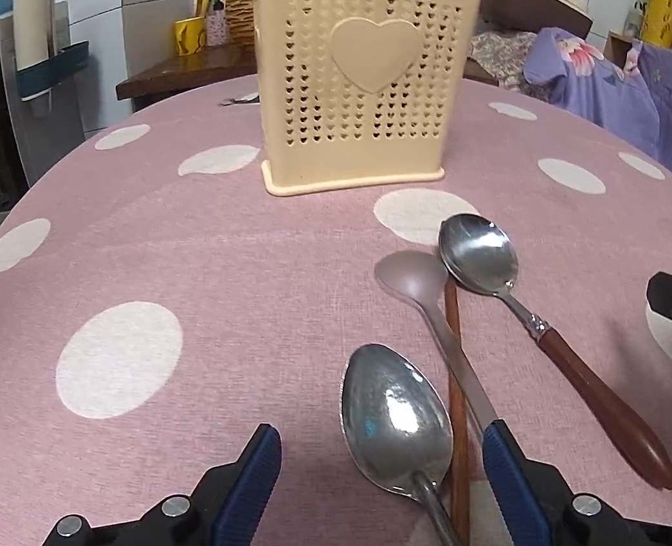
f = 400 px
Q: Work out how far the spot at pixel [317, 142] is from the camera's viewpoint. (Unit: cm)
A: 24.8 cm
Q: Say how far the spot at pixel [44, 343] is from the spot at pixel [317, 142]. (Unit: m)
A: 0.202 m
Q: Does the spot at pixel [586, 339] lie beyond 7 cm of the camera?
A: yes
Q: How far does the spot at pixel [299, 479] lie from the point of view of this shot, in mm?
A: 122 mm
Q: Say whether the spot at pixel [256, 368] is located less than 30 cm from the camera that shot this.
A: yes
